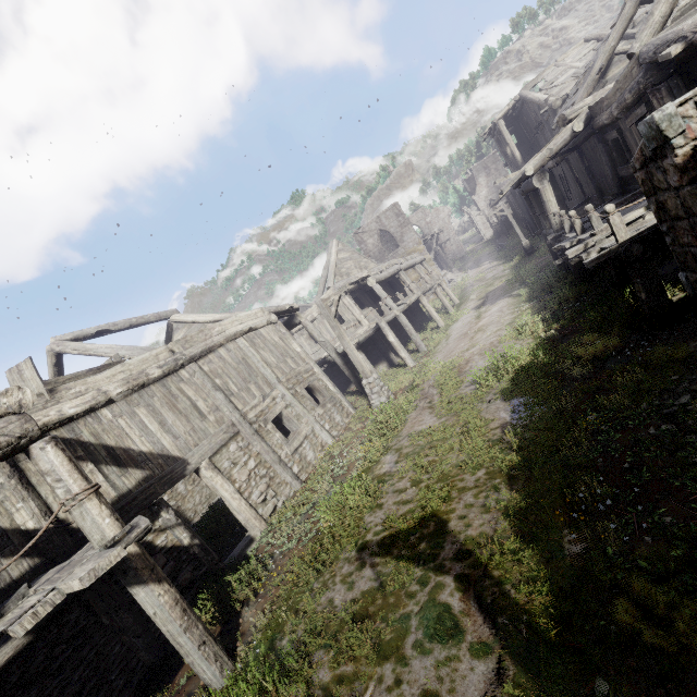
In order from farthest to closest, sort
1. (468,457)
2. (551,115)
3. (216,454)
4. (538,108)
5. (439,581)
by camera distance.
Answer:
(538,108) → (551,115) → (216,454) → (468,457) → (439,581)

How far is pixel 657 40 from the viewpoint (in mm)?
7219

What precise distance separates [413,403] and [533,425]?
4.82 metres

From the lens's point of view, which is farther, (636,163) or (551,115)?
(551,115)

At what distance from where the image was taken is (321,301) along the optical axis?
13.4 m

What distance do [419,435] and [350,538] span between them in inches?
123

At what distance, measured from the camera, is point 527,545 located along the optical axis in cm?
406

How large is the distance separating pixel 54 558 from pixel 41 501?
1034mm

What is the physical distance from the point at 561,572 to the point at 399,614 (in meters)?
1.96

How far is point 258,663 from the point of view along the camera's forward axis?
4.44 meters

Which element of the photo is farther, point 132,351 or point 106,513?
point 132,351

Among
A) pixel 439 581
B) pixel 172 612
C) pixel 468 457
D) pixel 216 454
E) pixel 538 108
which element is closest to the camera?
pixel 439 581

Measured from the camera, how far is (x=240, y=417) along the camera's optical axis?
10.5 meters

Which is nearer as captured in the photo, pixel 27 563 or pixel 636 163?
pixel 636 163

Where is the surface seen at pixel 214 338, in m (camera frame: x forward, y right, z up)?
(11.62, -4.49, 0.35)

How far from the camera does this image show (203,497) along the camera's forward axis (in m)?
18.0

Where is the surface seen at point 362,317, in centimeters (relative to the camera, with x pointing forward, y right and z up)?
(2034, 79, 181)

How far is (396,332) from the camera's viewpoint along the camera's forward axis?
22828mm

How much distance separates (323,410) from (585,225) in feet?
35.6

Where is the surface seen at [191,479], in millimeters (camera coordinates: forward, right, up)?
(18047, -8149, -6796)

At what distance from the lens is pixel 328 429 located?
1320 cm

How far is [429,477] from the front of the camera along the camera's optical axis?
6.68 metres

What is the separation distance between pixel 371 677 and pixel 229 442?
722 cm
